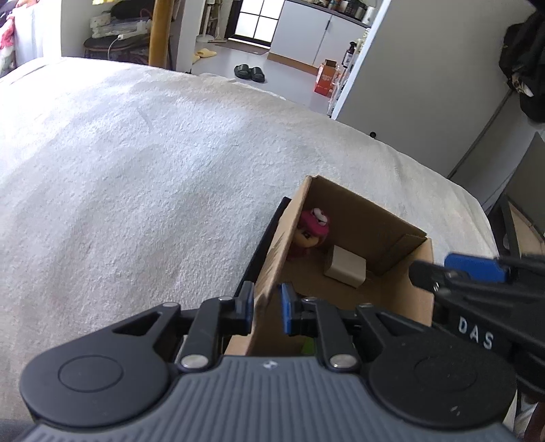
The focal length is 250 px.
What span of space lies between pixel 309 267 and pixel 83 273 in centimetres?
25.4

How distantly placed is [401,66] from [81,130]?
4.917 feet

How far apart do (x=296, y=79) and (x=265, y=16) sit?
1.164 m

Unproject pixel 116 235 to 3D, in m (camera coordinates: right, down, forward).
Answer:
(-0.175, 0.009, 0.254)

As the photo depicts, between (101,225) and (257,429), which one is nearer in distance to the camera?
(257,429)

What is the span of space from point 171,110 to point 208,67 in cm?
172.0

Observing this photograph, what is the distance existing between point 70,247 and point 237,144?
0.312m

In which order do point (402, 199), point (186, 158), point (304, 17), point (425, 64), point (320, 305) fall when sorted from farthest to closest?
point (304, 17)
point (425, 64)
point (402, 199)
point (186, 158)
point (320, 305)

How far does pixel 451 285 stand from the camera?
0.087 meters

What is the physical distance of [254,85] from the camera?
5.512ft

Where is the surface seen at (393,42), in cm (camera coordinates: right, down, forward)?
(68.1, -100.9, 97.9)

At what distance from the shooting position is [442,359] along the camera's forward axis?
5.2cm

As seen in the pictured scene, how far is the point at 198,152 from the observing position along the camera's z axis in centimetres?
38.2

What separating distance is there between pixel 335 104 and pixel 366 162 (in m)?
1.321

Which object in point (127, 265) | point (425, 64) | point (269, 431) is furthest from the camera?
point (425, 64)

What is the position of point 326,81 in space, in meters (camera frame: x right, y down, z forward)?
(0.475, -1.191, 1.787)

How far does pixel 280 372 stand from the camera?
0.184ft

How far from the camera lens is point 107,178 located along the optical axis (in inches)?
11.89

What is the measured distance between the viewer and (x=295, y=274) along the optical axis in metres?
0.273

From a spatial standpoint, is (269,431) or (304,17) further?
(304,17)

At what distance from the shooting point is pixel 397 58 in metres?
1.043

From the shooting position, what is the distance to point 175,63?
133.5 centimetres

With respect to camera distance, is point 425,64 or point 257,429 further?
point 425,64
